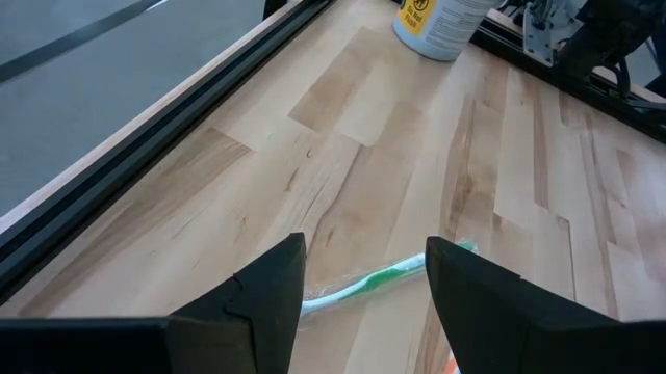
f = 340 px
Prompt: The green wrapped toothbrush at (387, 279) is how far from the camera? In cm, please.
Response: 25.0 centimeters

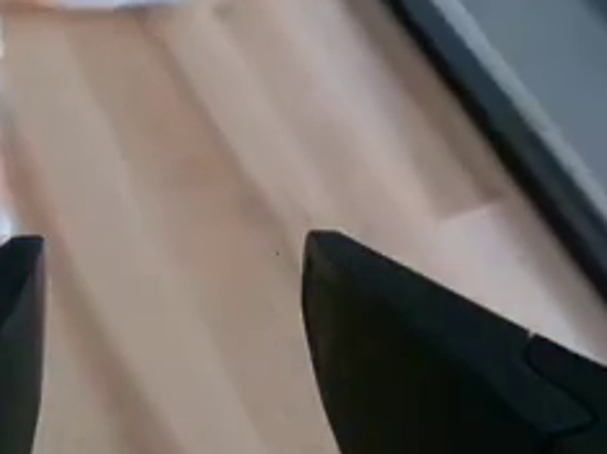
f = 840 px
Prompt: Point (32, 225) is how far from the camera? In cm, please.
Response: 38.7 centimeters

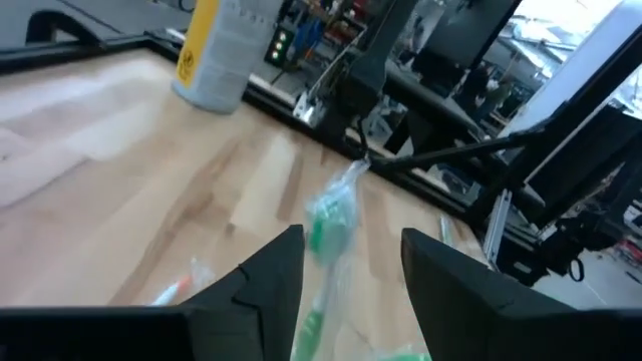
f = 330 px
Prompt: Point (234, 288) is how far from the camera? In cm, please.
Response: 6.6 centimeters

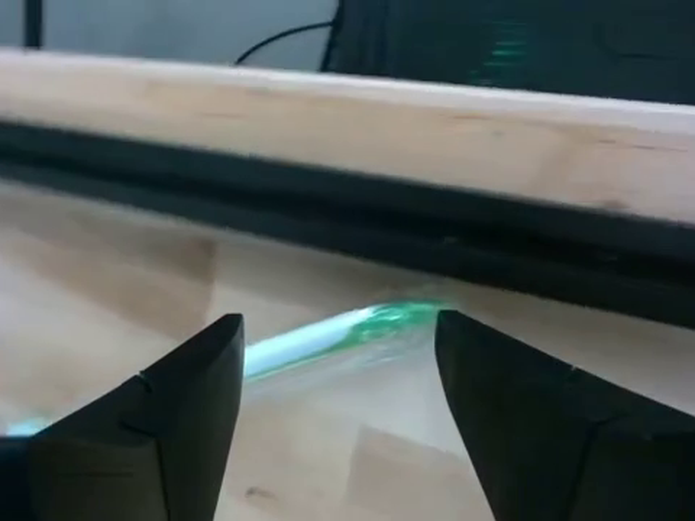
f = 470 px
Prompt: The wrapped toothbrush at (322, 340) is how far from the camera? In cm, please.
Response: 13.3 centimeters

